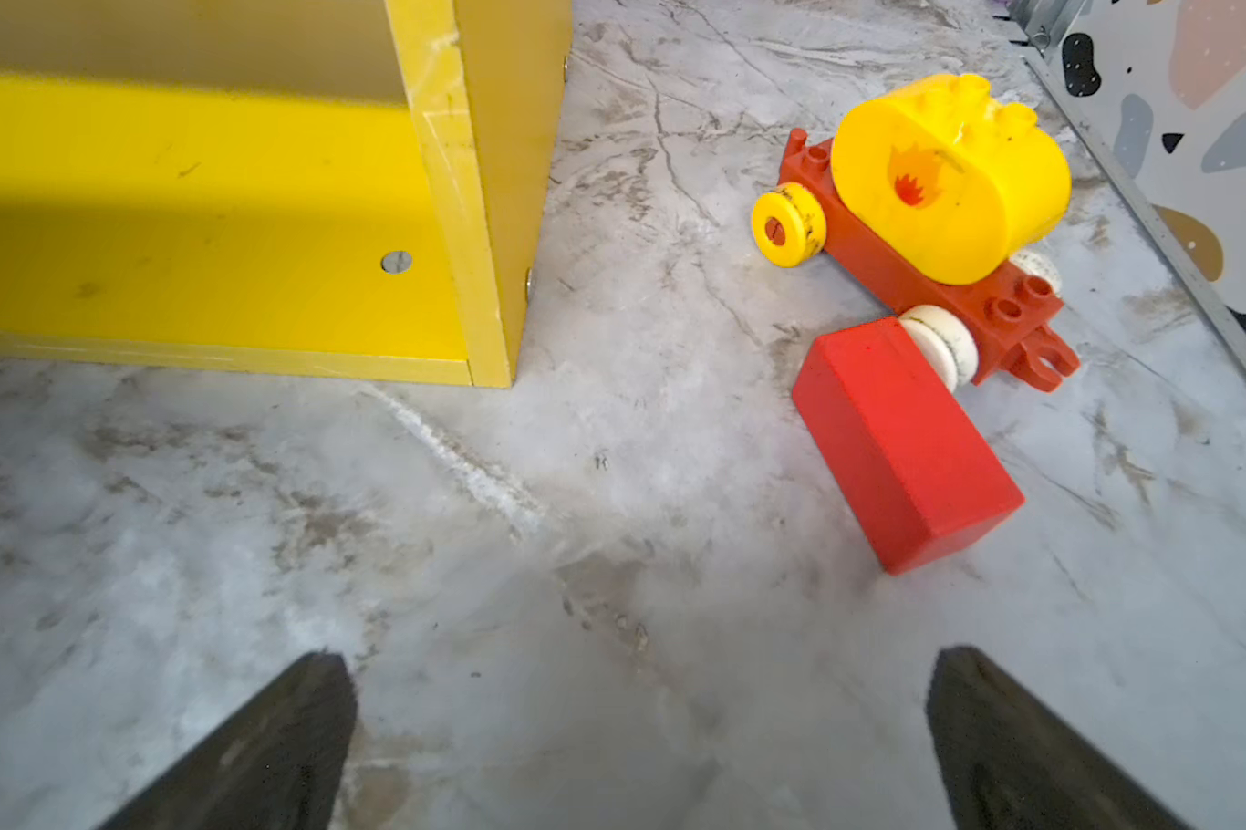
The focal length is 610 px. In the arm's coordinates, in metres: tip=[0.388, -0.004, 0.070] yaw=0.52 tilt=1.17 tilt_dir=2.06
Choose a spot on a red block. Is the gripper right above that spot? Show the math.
Red block: at (926, 483)
Spot straight below the gripper: (626, 749)
Error right in the image ~ 0.072 m
Error up in the image ~ 0.049 m
Image right, in the arm's axes = (cos(yaw), sin(yaw)) = (cos(0.52), sin(0.52)) = (0.868, 0.497)
Image up, in the arm's axes = (-sin(yaw), cos(yaw)) = (-0.497, 0.868)
Move = error right * image right + error up * image up = 0.072 * (0.868, 0.497) + 0.049 * (-0.497, 0.868) = (0.038, 0.078) m
New position = tip + move = (0.388, -0.004) + (0.038, 0.078) = (0.426, 0.074) m
Distance to move = sqrt(0.038**2 + 0.078**2) = 0.087 m
Lined up (within 0.02 m)? 0.087 >= 0.02, so no
